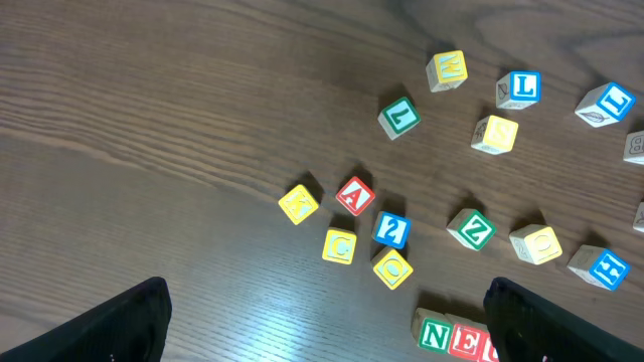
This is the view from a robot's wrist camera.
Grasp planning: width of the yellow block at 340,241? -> 2.9 centimeters.
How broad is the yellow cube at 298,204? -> 3.0 centimeters.
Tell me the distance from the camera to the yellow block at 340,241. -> 32.4 centimeters.
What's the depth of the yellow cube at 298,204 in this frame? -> 32.6 centimeters.
